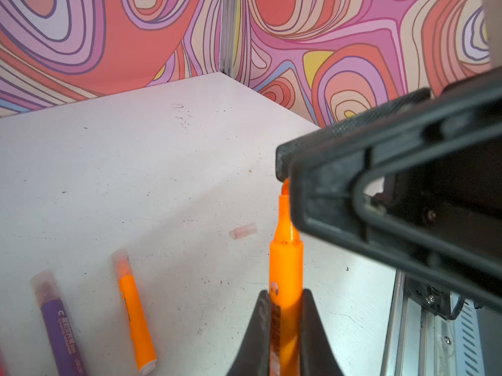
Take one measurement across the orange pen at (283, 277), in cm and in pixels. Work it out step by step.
Physical size ≈ 1.4 cm
Edge pixels: (269, 277), (302, 277)
Size in the image = 302 − 269 = 33 px
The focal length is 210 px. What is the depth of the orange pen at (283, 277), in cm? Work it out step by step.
Depth = focal length × physical size / size in the image = 210 × 1.4 / 33 = 8.9 cm
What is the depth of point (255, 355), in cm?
6.2
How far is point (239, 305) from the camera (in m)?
0.263
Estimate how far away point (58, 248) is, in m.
0.258
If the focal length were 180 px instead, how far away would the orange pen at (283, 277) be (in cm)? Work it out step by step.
Depth = focal length × physical size / size in the image = 180 × 1.4 / 33 = 7.6 cm
